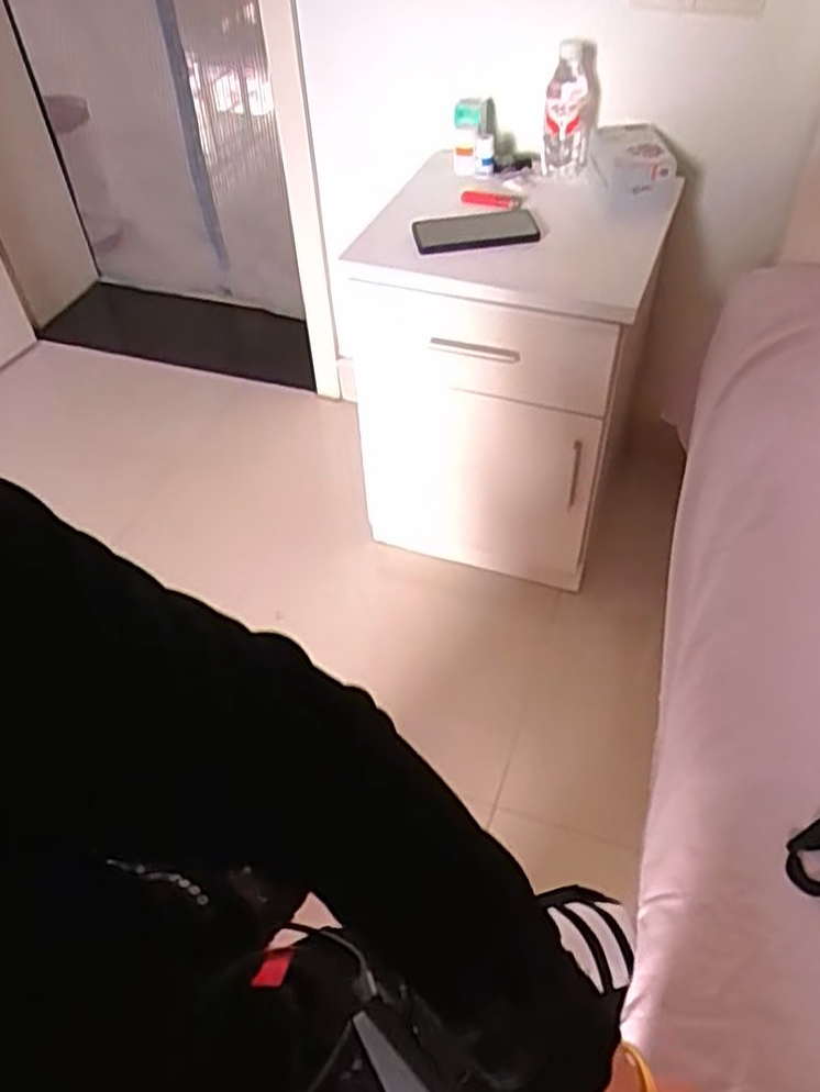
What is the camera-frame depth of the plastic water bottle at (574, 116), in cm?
110.2
